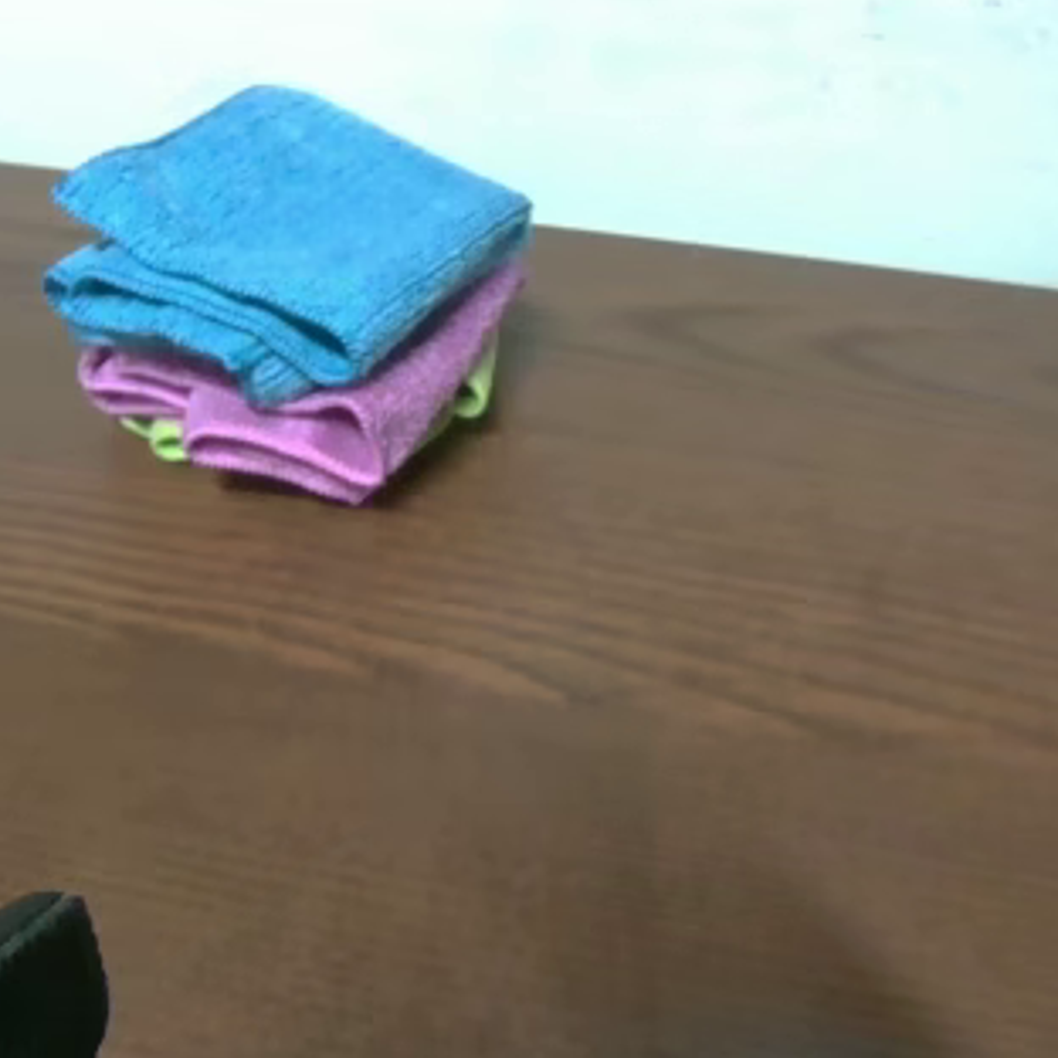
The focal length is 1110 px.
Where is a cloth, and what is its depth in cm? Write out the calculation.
Position in the image: (293, 228)
Opposite edges: (78, 170), (432, 308)
Span in the image = sqrt((432 - 78)**2 + (308 - 170)**2) = 380 px
True span ~ 13.0 cm
Depth = focal length * true span / span in the image = 1110 * 13.0 / 380 = 38.0 cm
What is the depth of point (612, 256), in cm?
58.1
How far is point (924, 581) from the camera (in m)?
0.385
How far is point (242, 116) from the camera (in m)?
0.420
